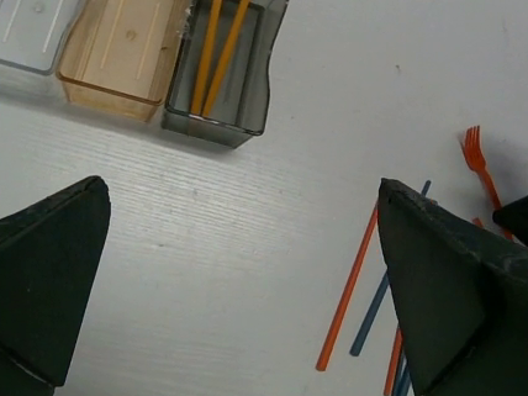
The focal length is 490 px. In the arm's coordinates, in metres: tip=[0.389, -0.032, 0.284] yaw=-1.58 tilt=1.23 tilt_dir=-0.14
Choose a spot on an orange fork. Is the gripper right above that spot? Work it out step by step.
Orange fork: pixel (471, 146)
Spot straight below the gripper: (140, 254)
Error right in the image: about 0.341 m
Error up in the image: about 0.122 m
Image right, in the arm's axes = (cos(yaw), sin(yaw)) = (cos(-1.58), sin(-1.58)) = (-0.009, -1.000)
Image up, in the arm's axes = (-sin(yaw), cos(yaw)) = (1.000, -0.009)
Move = error right * image right + error up * image up = 0.341 * (-0.009, -1.000) + 0.122 * (1.000, -0.009) = (0.119, -0.342) m
New position = tip + move = (0.389, -0.032) + (0.119, -0.342) = (0.508, -0.374) m
Distance to move = sqrt(0.119^2 + (-0.342)^2) = 0.362 m
Lined up (within 0.02 m)? 0.362 >= 0.02, so no
